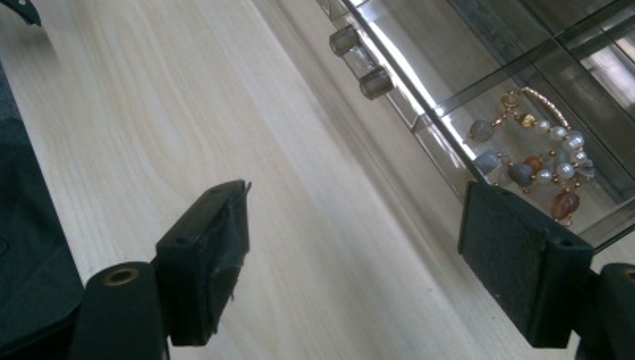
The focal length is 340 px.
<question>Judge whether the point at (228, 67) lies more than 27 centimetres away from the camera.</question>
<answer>No.</answer>
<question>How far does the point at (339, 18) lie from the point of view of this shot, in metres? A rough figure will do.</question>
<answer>Approximately 0.17 metres.</answer>
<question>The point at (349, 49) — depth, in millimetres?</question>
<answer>Approximately 150 millimetres.</answer>
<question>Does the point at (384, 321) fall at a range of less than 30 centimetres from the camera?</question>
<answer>Yes.</answer>
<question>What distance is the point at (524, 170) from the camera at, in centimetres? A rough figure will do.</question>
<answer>Approximately 13 centimetres.</answer>
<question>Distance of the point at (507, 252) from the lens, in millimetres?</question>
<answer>Approximately 80 millimetres.</answer>
